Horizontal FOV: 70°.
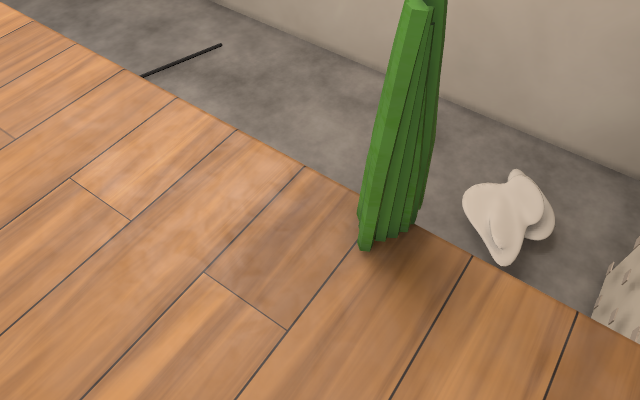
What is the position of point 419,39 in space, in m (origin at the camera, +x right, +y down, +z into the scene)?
(0.074, -0.119, 0.340)

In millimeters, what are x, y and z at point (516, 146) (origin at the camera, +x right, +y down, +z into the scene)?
(729, -199, 1705)

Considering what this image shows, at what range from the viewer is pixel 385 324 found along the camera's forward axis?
48.1 cm

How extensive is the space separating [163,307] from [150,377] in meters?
0.073

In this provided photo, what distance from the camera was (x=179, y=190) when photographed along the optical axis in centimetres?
58.9

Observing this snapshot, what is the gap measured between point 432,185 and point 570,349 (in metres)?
1.155

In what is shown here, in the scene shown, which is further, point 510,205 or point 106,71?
point 510,205

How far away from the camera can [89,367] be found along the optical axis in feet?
1.491

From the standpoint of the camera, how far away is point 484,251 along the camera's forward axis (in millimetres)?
1435

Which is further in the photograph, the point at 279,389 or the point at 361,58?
the point at 361,58

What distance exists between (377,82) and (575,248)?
3.225 feet

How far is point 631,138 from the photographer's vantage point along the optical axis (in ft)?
4.997

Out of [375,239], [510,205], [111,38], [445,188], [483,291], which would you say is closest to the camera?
[483,291]

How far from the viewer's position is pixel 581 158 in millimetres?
1669

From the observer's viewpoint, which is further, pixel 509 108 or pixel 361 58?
pixel 361 58

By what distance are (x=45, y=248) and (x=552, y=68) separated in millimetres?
1550

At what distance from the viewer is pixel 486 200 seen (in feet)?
4.701

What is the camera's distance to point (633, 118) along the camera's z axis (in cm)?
147.6

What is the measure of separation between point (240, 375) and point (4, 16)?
799 mm

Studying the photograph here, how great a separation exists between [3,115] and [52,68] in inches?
4.52

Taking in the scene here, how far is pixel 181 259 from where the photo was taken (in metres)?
0.528

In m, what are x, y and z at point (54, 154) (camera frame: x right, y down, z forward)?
(-0.362, -0.062, 0.626)

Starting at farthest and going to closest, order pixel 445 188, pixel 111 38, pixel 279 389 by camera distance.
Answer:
pixel 111 38 → pixel 445 188 → pixel 279 389
